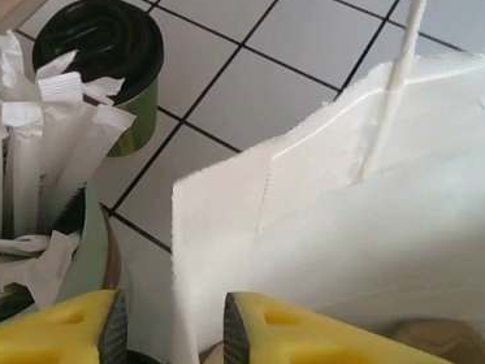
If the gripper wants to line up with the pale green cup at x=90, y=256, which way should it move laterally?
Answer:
left
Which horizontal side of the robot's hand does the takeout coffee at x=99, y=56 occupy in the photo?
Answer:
left
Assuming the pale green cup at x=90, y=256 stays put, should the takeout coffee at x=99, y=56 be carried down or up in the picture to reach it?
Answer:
down
